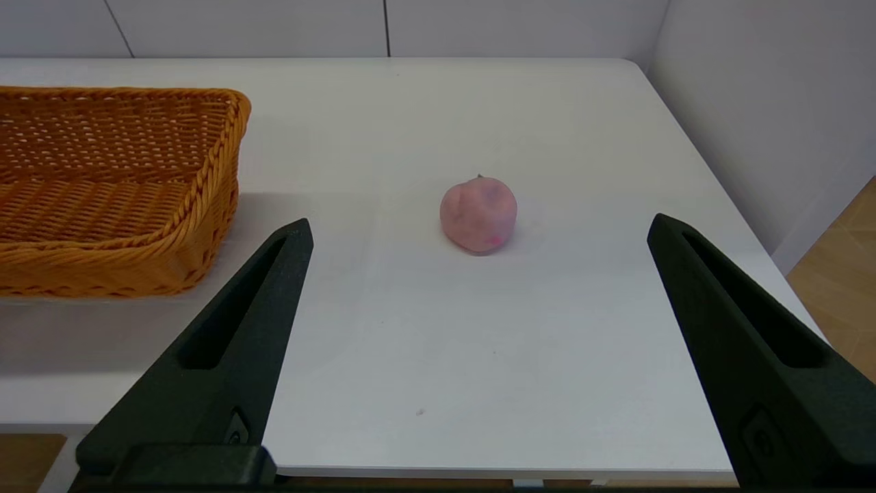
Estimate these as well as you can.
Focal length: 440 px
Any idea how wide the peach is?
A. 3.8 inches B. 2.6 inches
B
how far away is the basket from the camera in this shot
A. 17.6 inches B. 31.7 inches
A
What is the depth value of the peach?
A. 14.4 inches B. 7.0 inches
A
